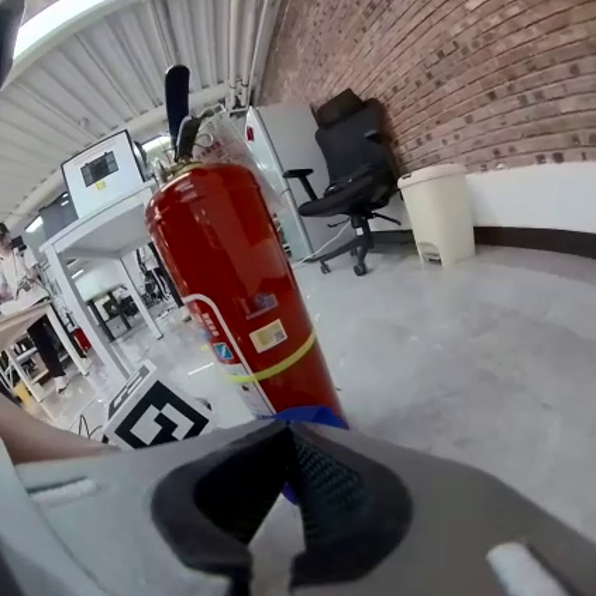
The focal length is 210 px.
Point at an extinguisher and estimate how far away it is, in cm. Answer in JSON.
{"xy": [231, 295], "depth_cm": 18.7}
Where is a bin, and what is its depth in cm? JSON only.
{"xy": [438, 213], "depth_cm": 68.5}
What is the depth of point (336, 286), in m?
1.043
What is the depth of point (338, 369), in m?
0.478
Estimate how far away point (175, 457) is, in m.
0.063
